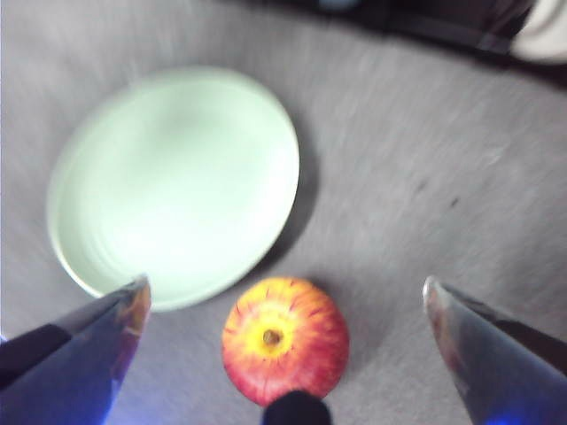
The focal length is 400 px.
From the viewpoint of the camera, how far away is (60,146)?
0.367 meters

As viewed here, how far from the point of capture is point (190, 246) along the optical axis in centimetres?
30.2

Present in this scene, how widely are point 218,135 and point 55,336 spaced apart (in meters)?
0.268

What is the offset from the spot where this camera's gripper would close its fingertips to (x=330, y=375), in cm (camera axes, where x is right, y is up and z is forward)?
(2.0, -5.6, 6.5)

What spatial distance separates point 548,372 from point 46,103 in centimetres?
44.9

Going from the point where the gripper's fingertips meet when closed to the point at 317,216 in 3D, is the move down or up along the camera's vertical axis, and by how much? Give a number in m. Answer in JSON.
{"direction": "up", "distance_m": 0.022}

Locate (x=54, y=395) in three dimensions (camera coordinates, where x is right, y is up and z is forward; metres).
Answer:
(-0.045, -0.035, 0.076)

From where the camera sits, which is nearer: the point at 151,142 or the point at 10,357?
the point at 10,357

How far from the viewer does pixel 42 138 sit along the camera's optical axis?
1.232 ft

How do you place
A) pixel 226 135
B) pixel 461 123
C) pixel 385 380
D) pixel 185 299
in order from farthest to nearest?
pixel 226 135
pixel 461 123
pixel 185 299
pixel 385 380

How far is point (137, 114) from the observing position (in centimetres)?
34.5

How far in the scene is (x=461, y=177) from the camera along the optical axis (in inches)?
11.27

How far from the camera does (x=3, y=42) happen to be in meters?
0.446

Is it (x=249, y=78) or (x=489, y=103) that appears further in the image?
(x=249, y=78)

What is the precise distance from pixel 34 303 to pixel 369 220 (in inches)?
10.40

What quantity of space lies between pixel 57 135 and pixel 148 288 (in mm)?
318

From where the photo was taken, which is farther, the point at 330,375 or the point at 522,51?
the point at 522,51

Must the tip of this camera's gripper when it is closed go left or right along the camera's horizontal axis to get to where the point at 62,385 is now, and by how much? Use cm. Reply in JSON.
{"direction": "left", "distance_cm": 4.5}

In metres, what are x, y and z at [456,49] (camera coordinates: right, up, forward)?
(0.131, 0.128, 0.317)

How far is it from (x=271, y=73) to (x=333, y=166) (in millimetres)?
111

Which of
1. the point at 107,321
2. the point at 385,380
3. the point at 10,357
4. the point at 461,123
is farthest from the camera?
the point at 461,123

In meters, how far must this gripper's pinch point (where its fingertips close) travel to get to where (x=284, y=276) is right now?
0.152

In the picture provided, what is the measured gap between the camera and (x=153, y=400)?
0.271 metres

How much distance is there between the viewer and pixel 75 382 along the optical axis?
0.082 metres

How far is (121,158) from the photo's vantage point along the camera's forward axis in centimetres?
34.2

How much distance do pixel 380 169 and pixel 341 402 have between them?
16.3 cm

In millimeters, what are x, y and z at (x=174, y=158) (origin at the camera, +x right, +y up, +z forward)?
(-98, 44, 336)
